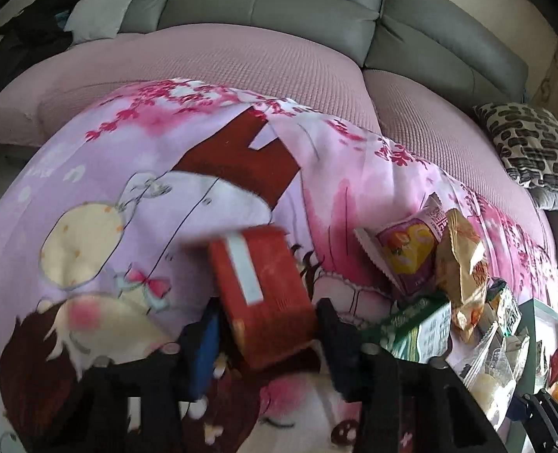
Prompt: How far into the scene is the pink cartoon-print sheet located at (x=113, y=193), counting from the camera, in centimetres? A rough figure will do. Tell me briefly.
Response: Estimated at 13 cm.

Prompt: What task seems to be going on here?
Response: The gripper seems to be picking up or putting down a packaged item.

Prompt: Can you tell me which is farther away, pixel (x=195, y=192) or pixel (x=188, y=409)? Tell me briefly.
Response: Looks like pixel (x=195, y=192).

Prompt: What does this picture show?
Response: A blurry reddish item sits at a dark gripper over a patterned pink and lilac cloth, with a pile of shiny packets to the right.

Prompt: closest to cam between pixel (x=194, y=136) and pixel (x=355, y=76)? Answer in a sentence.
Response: Pixel (x=194, y=136) is nearer the lens.

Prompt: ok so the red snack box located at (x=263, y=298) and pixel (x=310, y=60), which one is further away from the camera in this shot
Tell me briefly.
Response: Pixel (x=310, y=60), I'd say.

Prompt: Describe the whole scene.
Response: A pink and lilac cloth with flowers, scalloped outlines and large brown and cream shapes covers the surface, and a dark gripper is at a blurry reddish item in the middle. Several shiny packets in purple, gold and green are heaped on the right. Behind the cloth is padded grey and dusty pink seating with a patterned dark item at the right.

